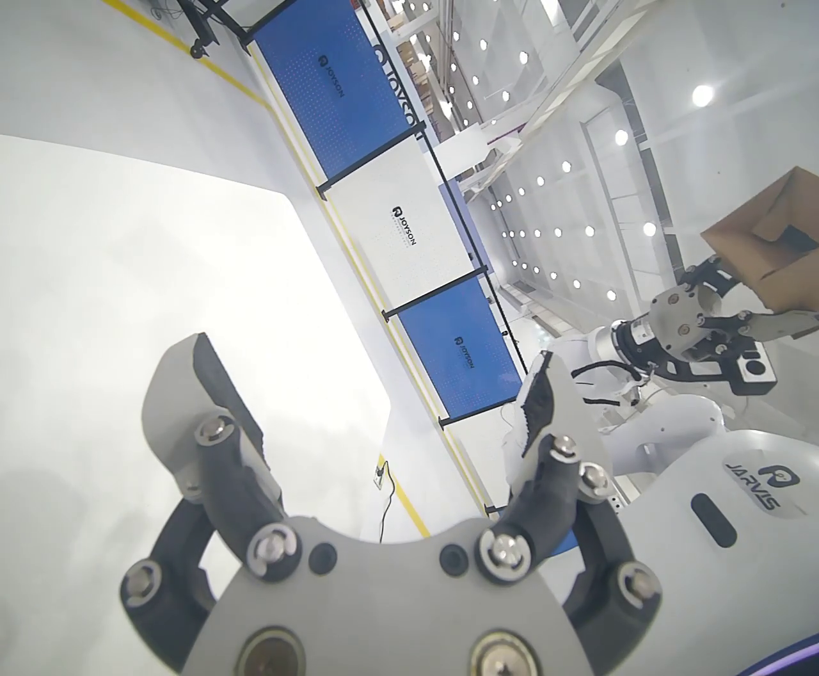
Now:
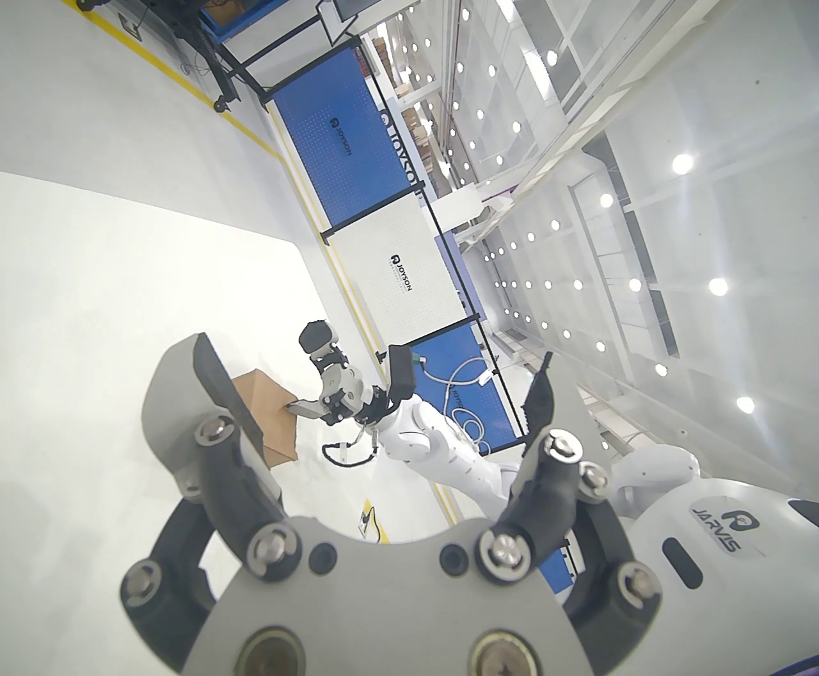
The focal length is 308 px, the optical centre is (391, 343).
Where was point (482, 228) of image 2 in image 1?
[488, 173]
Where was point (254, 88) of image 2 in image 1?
[232, 29]
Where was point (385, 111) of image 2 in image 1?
[379, 47]
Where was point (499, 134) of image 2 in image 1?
[504, 66]
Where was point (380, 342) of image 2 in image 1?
[385, 300]
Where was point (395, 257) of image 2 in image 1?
[397, 209]
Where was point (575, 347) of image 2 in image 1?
[585, 297]
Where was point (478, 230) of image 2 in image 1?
[484, 176]
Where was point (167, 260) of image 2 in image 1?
[140, 217]
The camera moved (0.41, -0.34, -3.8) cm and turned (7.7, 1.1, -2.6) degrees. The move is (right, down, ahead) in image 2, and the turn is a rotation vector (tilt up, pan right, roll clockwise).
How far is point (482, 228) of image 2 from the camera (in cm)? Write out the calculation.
Same point in image 1: (488, 173)
Lens distortion: small
Without the rotation = (488, 173) rotated by (-7.7, -1.1, 2.6) degrees = (482, 228)
Disparity in x = 482 - 482 = 0 px, too small to triangulate
Depth ≈ 631.8 cm
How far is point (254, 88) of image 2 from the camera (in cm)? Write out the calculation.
Same point in image 1: (232, 29)
Lens distortion: too large to triangulate
Depth ≈ 283.5 cm
